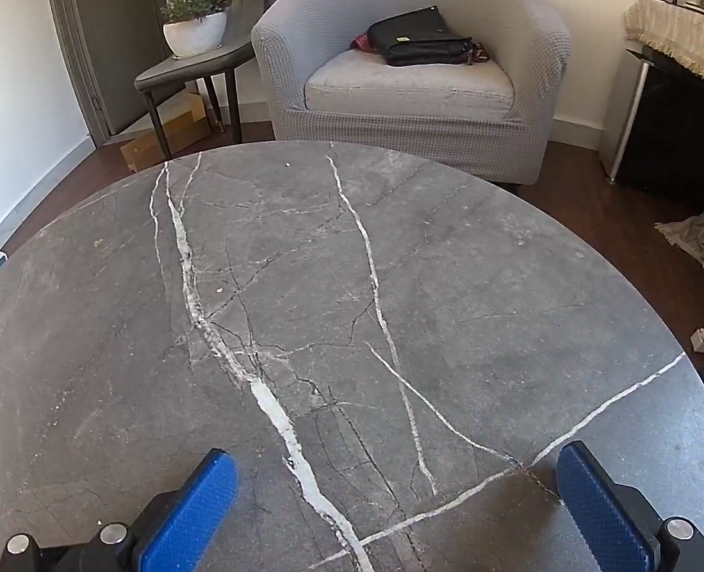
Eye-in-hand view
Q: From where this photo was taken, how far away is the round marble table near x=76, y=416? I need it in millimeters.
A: 131 mm.
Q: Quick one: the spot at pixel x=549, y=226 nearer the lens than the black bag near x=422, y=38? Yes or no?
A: Yes.
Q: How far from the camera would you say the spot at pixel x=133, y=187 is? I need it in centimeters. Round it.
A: 26 cm.
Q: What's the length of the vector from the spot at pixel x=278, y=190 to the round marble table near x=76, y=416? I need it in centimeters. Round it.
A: 16 cm.
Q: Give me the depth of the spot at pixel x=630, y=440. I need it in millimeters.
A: 102 mm.
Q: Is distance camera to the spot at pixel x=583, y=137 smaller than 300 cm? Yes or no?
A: Yes.
